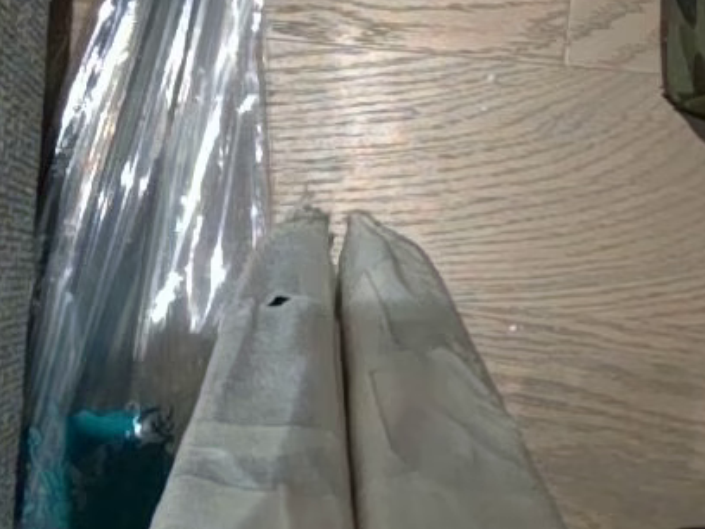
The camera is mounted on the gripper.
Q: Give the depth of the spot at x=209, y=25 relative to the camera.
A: 0.585 meters
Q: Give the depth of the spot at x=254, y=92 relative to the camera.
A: 0.595 meters
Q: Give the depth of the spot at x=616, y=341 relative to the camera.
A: 0.635 meters
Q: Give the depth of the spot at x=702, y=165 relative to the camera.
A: 0.632 meters
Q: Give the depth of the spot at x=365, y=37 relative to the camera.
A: 0.619 meters
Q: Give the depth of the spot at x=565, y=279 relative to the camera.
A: 0.631 meters
